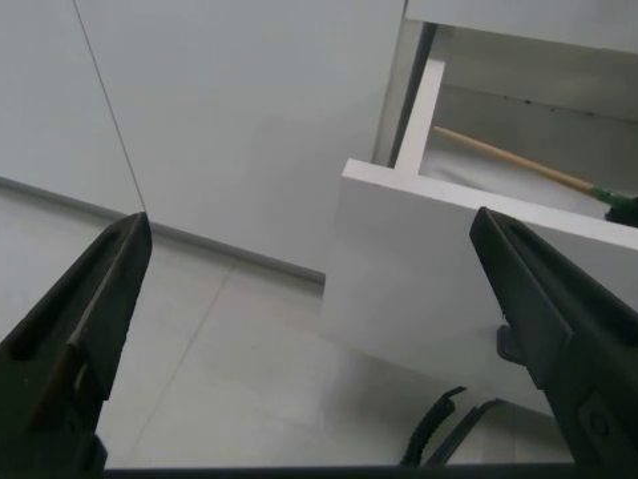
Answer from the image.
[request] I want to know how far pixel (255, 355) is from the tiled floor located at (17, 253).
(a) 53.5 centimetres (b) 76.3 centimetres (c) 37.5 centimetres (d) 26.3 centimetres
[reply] (a) 53.5 centimetres
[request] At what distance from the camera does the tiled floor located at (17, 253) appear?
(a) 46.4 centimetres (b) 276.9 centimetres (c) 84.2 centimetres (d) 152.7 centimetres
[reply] (c) 84.2 centimetres
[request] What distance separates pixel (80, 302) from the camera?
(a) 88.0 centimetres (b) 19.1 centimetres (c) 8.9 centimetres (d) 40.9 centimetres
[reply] (c) 8.9 centimetres
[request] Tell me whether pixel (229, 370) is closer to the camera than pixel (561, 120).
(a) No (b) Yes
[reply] (a) No
